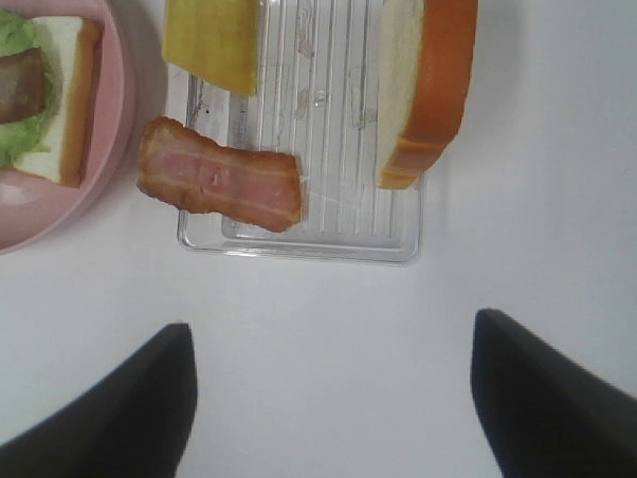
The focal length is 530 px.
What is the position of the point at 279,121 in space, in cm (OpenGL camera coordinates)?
(-2.5, 7.5, -33.4)

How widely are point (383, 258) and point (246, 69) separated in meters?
0.15

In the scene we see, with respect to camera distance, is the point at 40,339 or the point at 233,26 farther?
the point at 40,339

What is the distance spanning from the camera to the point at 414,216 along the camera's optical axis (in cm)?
32.0

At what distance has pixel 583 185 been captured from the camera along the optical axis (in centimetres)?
30.7

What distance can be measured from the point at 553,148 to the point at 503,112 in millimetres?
36

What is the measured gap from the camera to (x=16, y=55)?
1.073 ft

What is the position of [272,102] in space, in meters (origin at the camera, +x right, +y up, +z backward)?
(-0.029, 0.088, -0.336)

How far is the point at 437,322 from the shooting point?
317 mm

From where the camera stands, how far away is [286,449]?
13.00 inches

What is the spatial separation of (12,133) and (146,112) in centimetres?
8.1

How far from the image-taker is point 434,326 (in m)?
0.32

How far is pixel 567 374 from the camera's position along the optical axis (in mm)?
89

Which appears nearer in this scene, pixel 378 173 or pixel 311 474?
pixel 378 173

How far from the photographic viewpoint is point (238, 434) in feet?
1.10

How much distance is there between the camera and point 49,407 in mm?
355

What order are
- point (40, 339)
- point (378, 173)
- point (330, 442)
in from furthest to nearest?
1. point (40, 339)
2. point (330, 442)
3. point (378, 173)

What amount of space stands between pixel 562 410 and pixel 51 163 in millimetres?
329

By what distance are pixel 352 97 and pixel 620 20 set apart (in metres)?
0.16

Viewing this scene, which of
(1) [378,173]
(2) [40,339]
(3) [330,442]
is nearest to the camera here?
(1) [378,173]

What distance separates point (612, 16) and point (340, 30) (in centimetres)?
16.1

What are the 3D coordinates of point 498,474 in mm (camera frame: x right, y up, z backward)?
(103, -134, -311)
